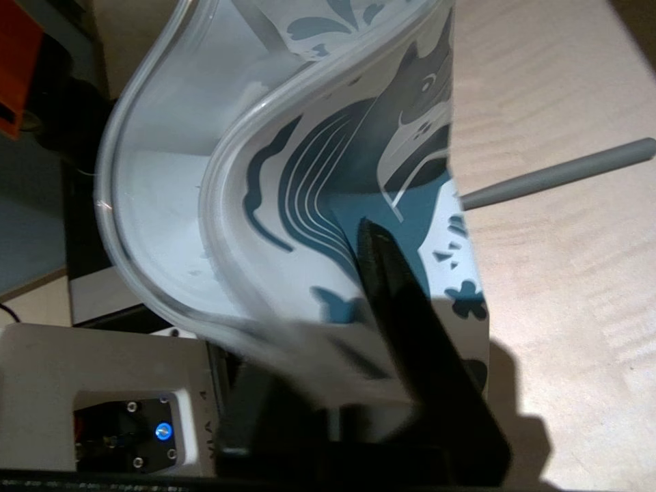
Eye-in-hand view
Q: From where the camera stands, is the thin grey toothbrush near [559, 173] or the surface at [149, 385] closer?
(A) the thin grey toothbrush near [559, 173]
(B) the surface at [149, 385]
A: A
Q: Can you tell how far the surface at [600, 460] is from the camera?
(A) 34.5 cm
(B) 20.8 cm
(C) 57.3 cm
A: B
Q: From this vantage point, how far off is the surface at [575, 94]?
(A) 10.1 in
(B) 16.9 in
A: A
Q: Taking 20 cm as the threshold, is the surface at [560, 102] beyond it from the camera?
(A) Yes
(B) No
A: A
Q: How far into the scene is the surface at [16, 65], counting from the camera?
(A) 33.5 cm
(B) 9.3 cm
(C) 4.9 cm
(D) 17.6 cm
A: A
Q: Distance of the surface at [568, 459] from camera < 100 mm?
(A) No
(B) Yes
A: A
